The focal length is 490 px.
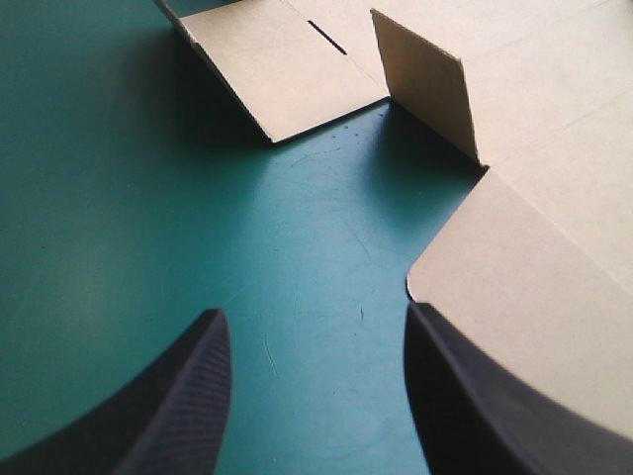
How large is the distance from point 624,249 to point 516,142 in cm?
9.9

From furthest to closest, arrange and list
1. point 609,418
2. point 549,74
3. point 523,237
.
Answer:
point 549,74
point 523,237
point 609,418

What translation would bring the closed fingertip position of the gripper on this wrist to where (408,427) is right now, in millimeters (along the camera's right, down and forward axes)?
(44, 71, 115)

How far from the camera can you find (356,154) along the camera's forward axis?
0.341 m

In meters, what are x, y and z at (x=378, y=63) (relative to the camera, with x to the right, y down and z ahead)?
(0.053, -0.121, 0.399)

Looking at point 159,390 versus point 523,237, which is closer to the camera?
point 159,390

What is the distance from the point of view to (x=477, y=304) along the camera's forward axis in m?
0.272

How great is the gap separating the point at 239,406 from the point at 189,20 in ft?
1.102

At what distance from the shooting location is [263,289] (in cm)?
27.9

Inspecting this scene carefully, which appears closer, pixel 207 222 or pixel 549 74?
pixel 207 222

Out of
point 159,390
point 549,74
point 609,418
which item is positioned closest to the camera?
point 159,390

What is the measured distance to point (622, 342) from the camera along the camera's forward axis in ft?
0.845

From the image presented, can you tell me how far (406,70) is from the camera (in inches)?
12.55

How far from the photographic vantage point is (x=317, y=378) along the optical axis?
0.816 ft

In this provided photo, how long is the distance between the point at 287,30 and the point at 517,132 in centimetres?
21.0

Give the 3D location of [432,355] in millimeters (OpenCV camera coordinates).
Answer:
(23, 28, 95)

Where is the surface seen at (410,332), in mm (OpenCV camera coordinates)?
(22, 27, 110)

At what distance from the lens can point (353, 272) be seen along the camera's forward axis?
0.937 ft

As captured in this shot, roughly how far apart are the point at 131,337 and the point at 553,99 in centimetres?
33.6

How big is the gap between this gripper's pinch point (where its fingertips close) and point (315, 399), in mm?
137

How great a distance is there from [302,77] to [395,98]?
7.6cm

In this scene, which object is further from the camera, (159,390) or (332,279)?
(332,279)

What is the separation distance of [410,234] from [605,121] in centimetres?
17.9

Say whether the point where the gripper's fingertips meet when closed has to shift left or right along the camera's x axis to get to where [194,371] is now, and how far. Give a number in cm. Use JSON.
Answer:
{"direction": "left", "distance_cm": 2.3}

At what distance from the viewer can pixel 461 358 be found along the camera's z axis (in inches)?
3.49

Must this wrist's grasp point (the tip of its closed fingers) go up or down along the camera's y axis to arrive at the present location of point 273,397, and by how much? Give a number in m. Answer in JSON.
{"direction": "down", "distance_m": 0.060}

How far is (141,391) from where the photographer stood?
3.22 inches
